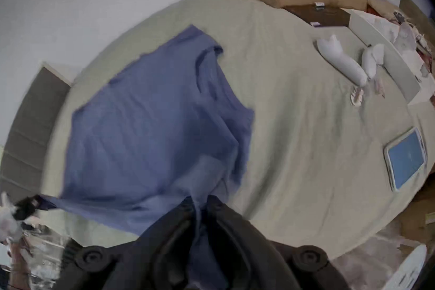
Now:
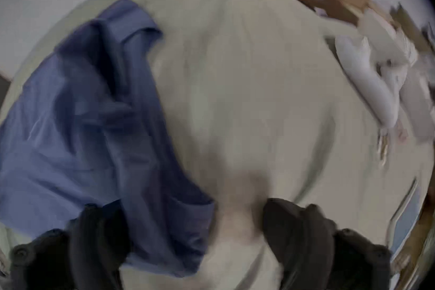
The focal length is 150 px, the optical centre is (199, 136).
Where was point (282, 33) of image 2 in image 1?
[284, 46]
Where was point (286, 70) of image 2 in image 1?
[284, 64]
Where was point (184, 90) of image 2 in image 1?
[241, 76]
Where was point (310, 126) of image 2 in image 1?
[296, 84]
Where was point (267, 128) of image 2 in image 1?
[275, 86]
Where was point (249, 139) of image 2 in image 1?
[268, 90]
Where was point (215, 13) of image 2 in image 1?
[249, 41]
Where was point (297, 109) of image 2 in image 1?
[289, 79]
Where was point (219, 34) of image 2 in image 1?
[253, 52]
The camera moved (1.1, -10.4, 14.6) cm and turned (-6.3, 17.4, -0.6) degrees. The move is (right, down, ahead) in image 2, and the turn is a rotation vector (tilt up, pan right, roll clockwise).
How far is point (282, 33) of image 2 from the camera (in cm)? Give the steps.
In image 1: (284, 46)
Lens distortion: too large to triangulate
Depth ≈ 12.4 cm
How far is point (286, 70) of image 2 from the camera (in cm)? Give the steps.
In image 1: (284, 64)
Lens distortion: too large to triangulate
Depth ≈ 11.0 cm
